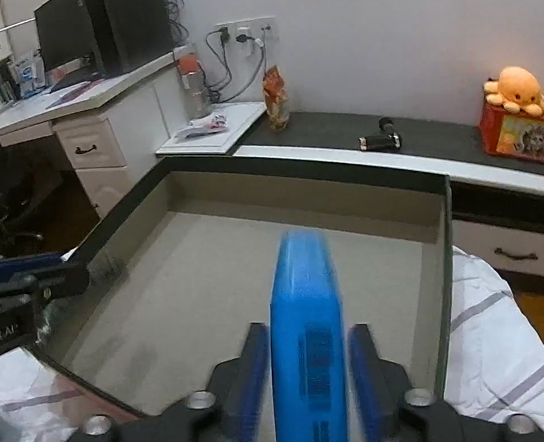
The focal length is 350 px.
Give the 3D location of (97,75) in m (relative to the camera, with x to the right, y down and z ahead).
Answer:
(-0.694, -0.579, 1.163)

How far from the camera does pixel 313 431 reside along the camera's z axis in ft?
0.298

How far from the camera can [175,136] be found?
4.015 ft

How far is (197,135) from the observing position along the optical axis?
3.931 feet

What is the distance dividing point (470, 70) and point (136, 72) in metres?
1.112

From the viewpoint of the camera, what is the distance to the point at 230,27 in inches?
45.97

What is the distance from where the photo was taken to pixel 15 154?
4.989ft

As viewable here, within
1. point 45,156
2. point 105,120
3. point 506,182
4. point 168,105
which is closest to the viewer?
point 506,182

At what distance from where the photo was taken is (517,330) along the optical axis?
19.1cm

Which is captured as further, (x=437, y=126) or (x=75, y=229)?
(x=75, y=229)

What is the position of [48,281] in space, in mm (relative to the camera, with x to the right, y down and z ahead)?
(-121, 29, 157)

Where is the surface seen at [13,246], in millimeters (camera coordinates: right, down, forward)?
(-1604, 118, 1709)

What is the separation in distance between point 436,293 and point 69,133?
1.216 metres

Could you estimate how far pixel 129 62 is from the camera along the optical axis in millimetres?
1050

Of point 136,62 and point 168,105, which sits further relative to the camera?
point 168,105

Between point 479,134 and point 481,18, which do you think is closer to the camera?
point 481,18

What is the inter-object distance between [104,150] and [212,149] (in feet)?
1.203

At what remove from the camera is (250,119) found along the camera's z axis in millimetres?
1223

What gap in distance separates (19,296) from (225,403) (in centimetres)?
12.3

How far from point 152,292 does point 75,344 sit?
0.085 meters

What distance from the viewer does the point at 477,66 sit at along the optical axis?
93.7cm

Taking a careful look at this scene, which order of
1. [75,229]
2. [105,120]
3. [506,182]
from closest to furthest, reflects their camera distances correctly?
[506,182] < [105,120] < [75,229]

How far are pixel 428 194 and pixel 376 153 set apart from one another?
75.8 cm
